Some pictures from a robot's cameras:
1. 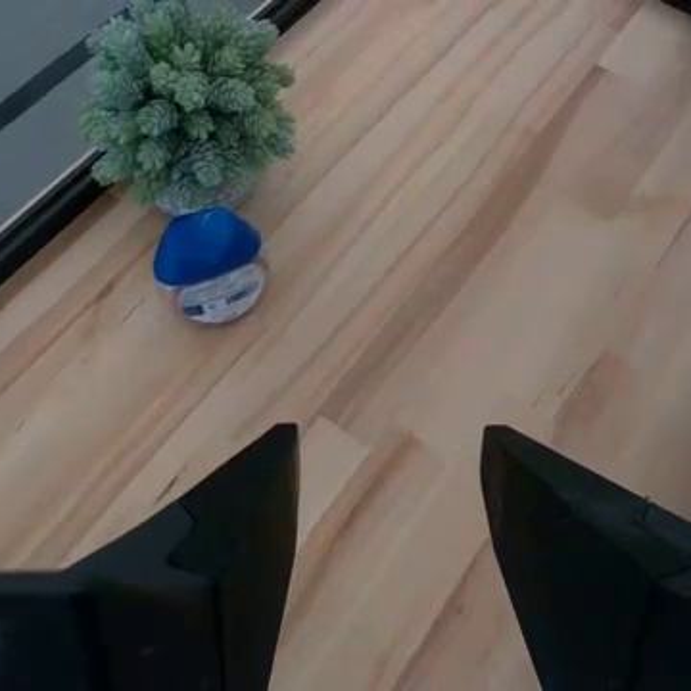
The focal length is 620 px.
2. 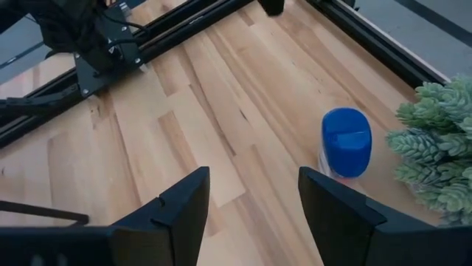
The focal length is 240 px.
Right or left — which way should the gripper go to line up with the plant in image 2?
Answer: Right.
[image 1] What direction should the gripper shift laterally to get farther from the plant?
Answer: Right.
